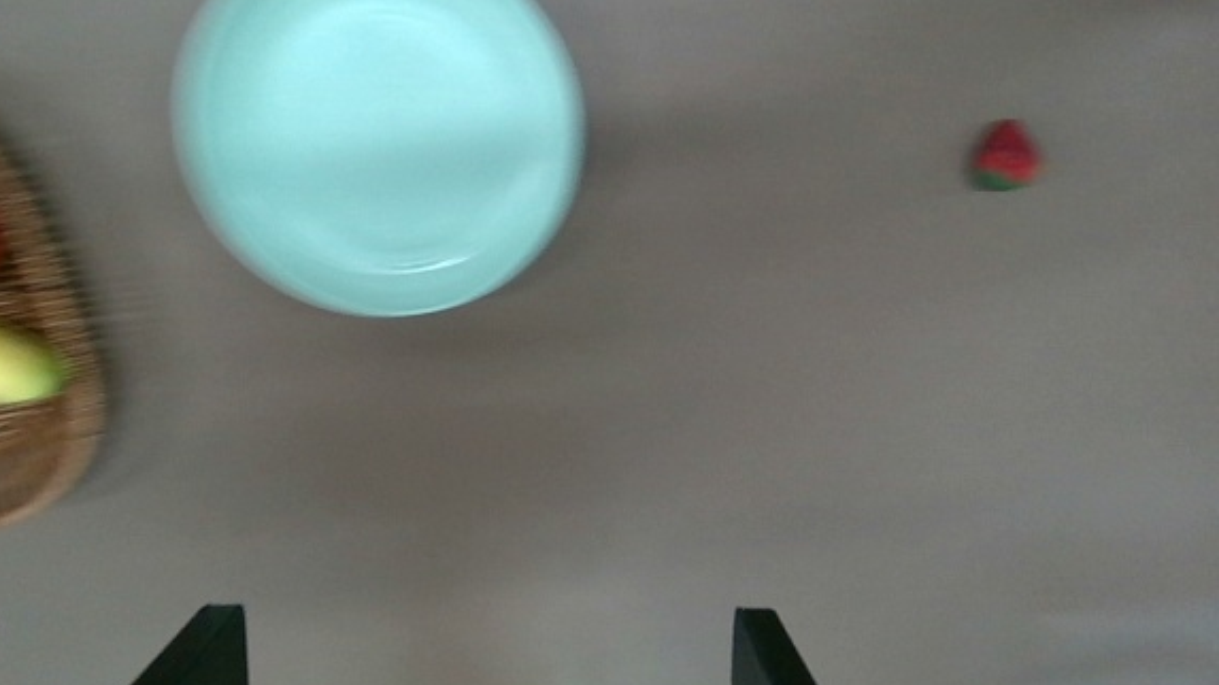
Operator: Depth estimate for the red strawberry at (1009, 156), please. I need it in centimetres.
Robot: 46.6
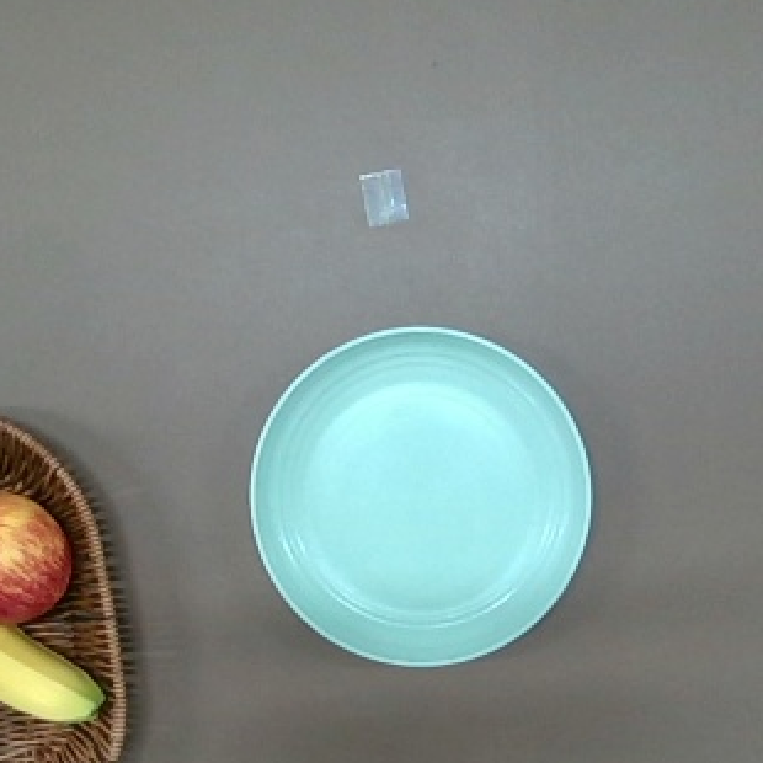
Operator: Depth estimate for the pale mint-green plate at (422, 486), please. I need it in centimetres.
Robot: 56.9
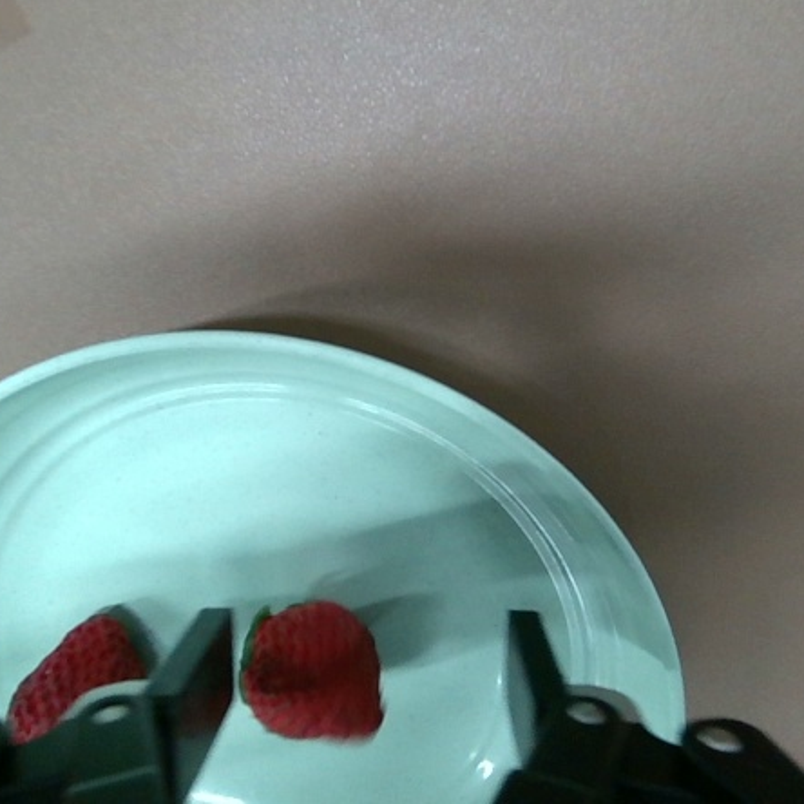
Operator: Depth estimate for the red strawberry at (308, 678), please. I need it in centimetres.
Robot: 15.0
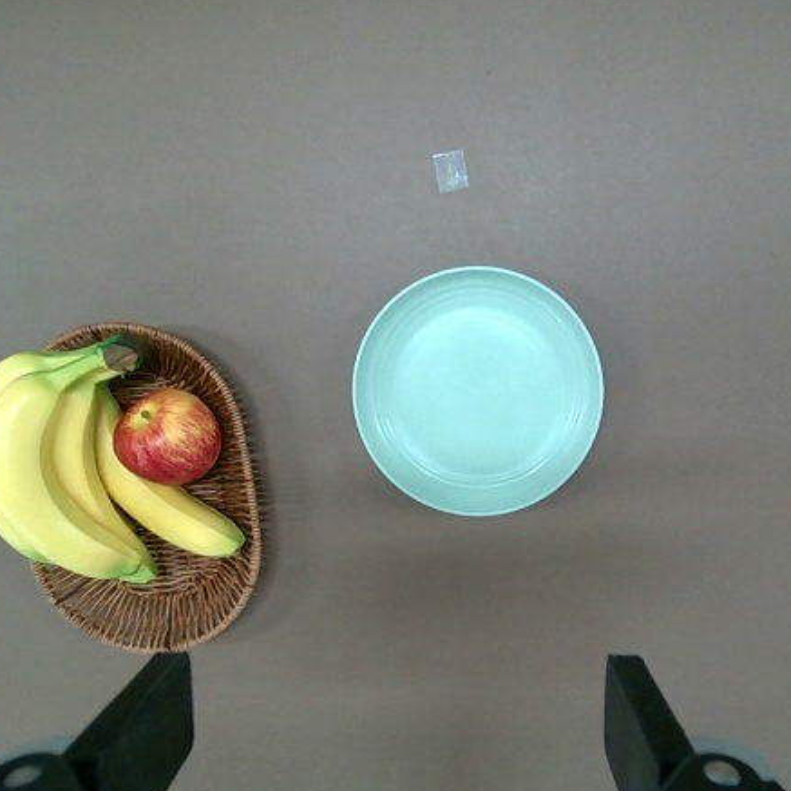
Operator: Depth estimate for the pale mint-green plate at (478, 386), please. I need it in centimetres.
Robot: 56.9
